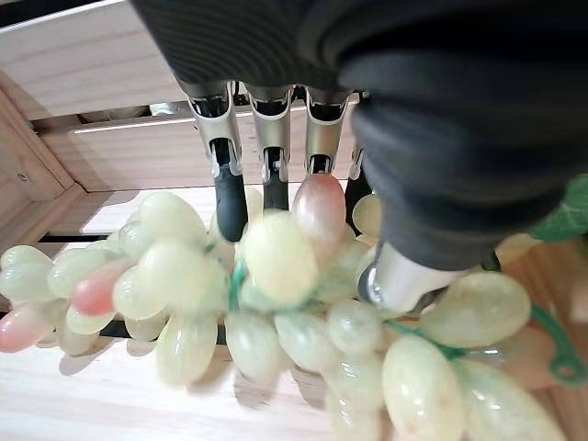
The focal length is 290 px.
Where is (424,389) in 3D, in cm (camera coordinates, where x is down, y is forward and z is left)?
(4.3, 8.2, -3.5)

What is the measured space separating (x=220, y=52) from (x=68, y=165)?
298mm

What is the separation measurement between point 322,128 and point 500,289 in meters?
0.099

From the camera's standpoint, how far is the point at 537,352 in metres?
0.098

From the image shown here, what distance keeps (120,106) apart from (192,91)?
8.86 inches

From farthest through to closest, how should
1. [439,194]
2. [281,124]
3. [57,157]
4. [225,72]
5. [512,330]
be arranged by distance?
[57,157], [281,124], [512,330], [225,72], [439,194]

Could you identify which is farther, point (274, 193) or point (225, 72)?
point (274, 193)

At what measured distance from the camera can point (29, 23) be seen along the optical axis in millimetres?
218

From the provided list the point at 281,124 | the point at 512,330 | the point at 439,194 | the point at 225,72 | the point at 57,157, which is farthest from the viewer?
the point at 57,157

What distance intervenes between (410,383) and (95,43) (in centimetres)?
30.8

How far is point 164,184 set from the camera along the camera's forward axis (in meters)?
0.286

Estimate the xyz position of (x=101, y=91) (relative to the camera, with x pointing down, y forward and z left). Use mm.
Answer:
(-129, 255, 175)

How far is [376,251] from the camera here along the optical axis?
0.098 metres

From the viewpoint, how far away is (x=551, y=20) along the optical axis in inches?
1.48

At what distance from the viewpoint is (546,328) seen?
4.06 inches

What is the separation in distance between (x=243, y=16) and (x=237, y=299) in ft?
0.295

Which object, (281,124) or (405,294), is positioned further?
(281,124)

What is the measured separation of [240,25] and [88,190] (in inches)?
12.08

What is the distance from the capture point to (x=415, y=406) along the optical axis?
8.1cm

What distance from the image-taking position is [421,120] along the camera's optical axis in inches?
1.91

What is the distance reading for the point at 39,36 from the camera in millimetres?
225

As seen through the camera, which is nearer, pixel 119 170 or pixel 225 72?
pixel 225 72

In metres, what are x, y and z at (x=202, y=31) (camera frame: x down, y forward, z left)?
(-0.046, 0.064, 0.022)
